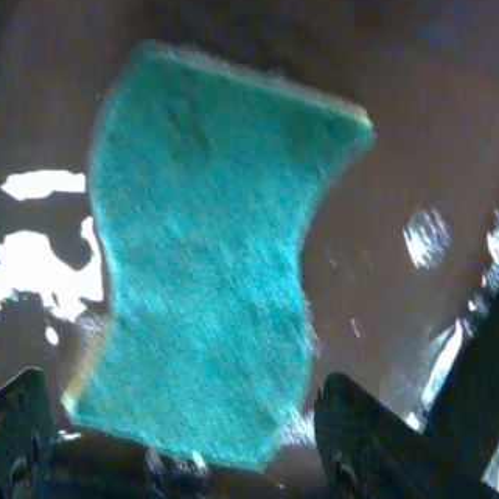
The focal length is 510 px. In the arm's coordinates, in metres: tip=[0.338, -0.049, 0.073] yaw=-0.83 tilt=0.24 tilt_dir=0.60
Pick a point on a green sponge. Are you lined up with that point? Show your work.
Green sponge: pixel (212, 251)
Going straight down, the gripper lands at: (176, 274)
Error right in the picture ≈ 0.012 m
Error up in the picture ≈ 0.008 m
Picture right, in the arm's axes = (cos(yaw), sin(yaw)) = (cos(-0.83), sin(-0.83)) = (0.675, -0.738)
Picture up, in the arm's axes = (-sin(yaw), cos(yaw)) = (0.738, 0.675)
Move = error right * picture right + error up * picture up = 0.012 * (0.675, -0.738) + 0.008 * (0.738, 0.675) = (0.014, -0.003) m
Goal = tip + move = (0.338, -0.049) + (0.014, -0.003) = (0.352, -0.052) m
Distance to move = sqrt(0.014^2 + (-0.003)^2) = 0.014 m
Lined up (within 0.02 m)? 0.014 < 0.02, so yes
